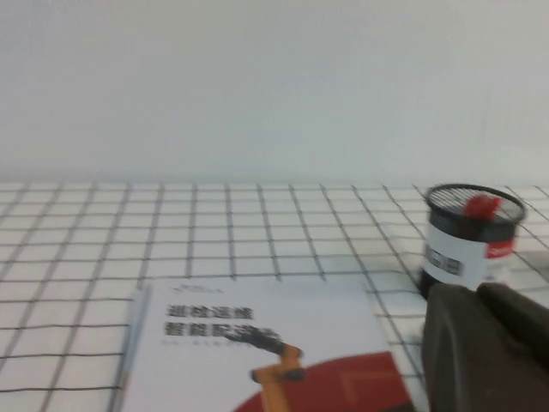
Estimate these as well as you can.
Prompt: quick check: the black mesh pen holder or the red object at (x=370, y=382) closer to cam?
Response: red object

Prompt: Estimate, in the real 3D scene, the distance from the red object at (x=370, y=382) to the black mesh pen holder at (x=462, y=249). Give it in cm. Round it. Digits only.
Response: 16

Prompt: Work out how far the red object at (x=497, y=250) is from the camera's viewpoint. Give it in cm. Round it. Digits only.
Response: 47

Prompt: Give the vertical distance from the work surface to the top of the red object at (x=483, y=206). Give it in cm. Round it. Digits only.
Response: 12

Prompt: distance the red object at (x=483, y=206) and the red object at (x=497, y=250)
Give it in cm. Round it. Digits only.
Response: 5

